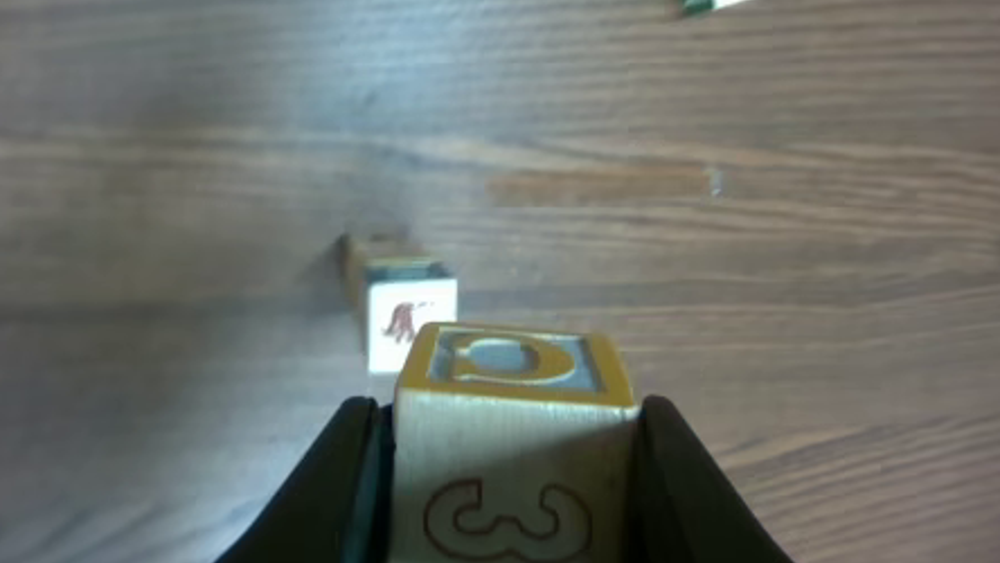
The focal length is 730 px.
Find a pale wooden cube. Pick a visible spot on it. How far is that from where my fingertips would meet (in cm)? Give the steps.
Where the fingertips would meet: at (480, 440), depth ≈ 9.5 cm
Pale wooden cube: at (516, 408), depth ≈ 8.3 cm
Ahead = object depth - fingertip depth = 8.3 - 9.5 = -1.2 cm
Right of the fingertips ≈ 0.4 cm
Down from the fingertips ≈ -0.8 cm
Distance = √(ahead² + right² + down²) = √((-1.2)² + 0.4² + (-0.8)²) = 1.5 cm
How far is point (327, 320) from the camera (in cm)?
32.9
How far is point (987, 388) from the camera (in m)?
0.449
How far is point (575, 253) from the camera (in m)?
0.361
